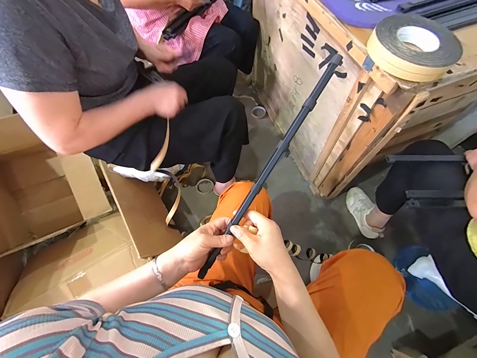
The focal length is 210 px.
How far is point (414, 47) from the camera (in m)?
0.410
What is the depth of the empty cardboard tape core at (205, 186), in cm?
102.9
